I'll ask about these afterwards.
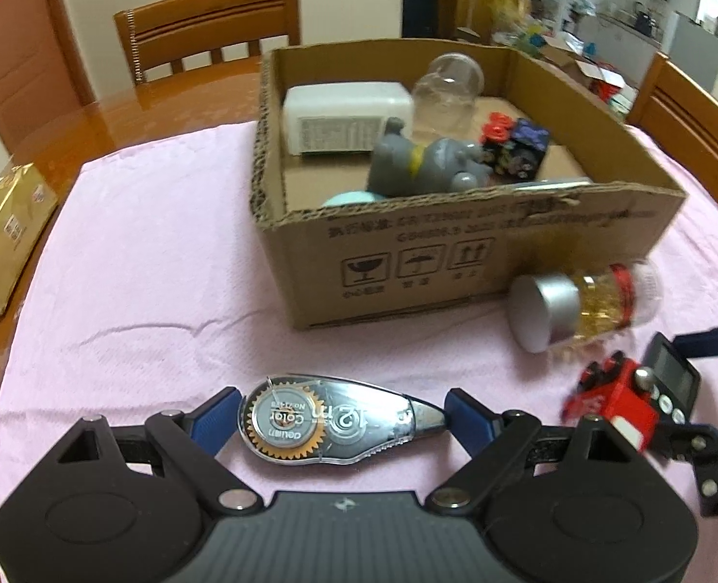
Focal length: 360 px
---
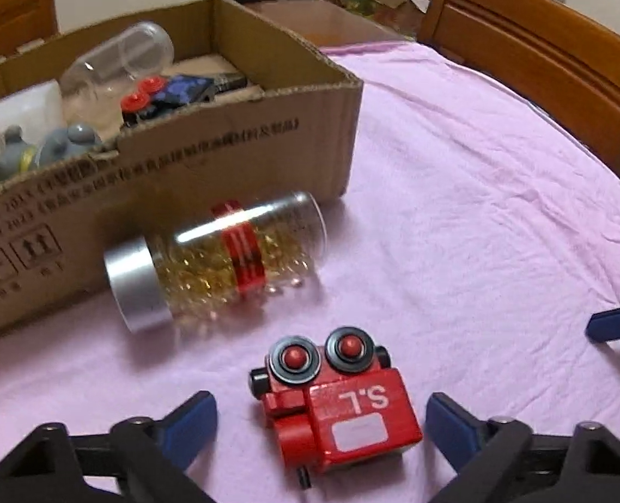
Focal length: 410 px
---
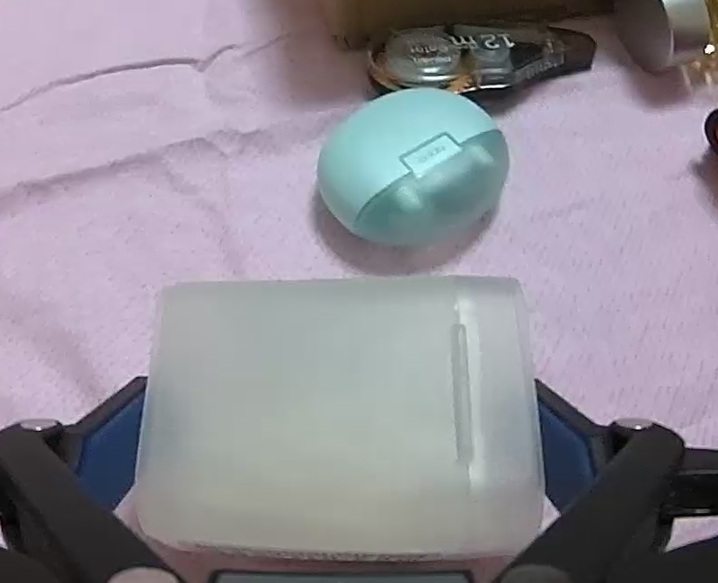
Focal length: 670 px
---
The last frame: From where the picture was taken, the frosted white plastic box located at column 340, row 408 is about 12.8 centimeters away.
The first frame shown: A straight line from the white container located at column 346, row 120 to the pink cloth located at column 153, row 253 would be 15.0 centimeters long.
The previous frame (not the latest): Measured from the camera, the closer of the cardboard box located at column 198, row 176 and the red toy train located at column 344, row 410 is the red toy train.
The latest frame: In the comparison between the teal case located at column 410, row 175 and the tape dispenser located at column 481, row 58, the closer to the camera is the teal case.
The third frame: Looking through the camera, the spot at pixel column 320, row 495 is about 12.0 centimeters away.
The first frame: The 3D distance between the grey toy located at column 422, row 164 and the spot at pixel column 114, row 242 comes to 21.3 centimeters.
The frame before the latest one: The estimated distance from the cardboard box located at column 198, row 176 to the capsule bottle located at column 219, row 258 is 4.0 centimeters.
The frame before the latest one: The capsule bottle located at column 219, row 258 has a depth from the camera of 15.4 centimeters.
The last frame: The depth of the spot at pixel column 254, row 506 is 11.9 centimeters.
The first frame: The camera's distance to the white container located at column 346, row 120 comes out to 20.8 centimeters.
